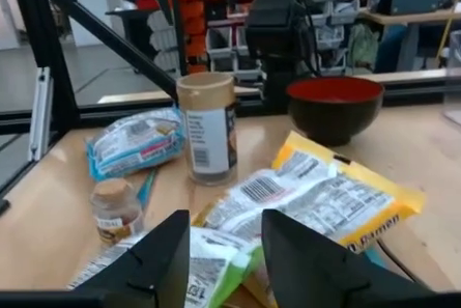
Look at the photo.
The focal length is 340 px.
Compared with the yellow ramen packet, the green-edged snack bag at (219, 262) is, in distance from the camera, closer.
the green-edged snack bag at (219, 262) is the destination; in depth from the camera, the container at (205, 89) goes closer
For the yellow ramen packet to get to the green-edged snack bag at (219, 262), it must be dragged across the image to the left.
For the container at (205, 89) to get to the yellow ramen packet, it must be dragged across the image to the right.
